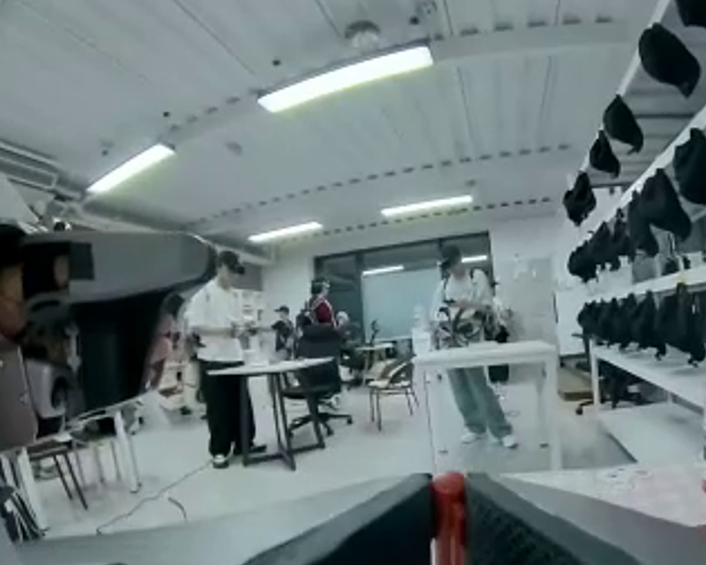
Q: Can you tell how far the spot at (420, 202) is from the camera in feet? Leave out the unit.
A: 14.4
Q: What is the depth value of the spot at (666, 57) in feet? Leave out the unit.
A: 2.0
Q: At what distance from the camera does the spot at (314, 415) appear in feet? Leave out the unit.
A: 9.8
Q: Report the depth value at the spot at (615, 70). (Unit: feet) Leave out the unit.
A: 6.6
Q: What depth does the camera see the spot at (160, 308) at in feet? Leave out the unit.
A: 0.7
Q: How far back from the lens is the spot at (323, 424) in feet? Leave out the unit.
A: 10.9
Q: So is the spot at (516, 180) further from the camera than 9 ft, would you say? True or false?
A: true
